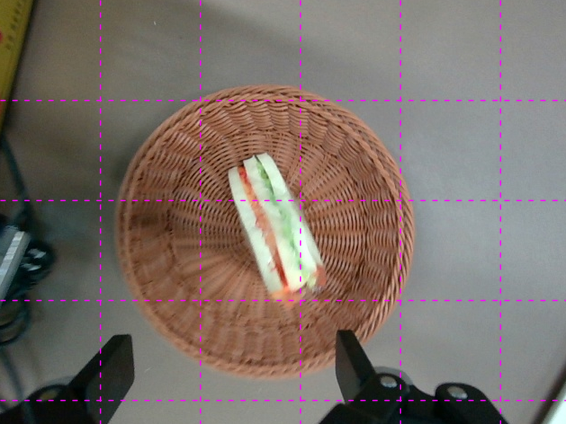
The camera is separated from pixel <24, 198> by 40 centimeters.
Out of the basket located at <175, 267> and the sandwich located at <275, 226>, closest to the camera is the sandwich.
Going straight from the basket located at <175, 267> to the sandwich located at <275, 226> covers 16 centimeters.
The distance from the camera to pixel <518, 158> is 37 centimeters.
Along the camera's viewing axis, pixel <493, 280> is 39 centimeters out.
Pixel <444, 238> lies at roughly 39 centimeters from the camera.
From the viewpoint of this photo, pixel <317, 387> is 42 centimeters away.
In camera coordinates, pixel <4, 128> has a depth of 39 centimeters.
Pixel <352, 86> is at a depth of 37 centimeters.
